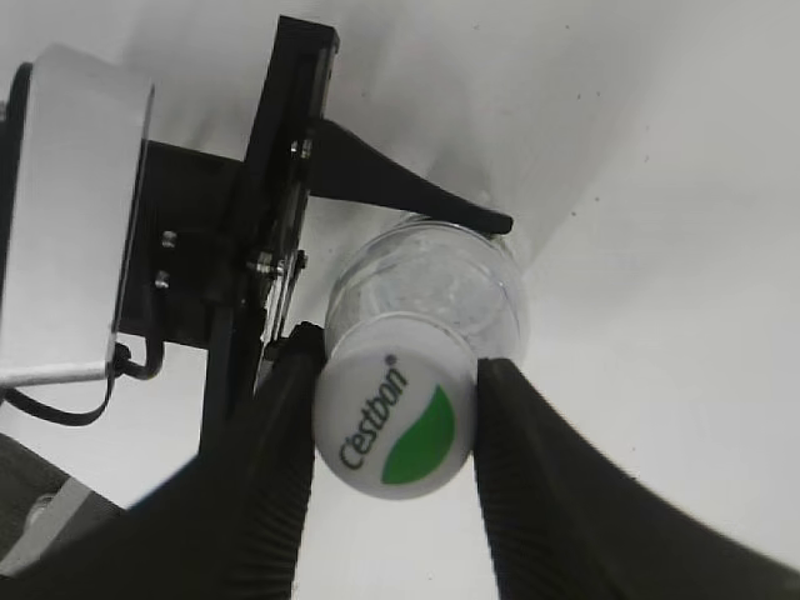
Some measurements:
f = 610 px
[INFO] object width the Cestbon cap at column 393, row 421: 2.9 cm
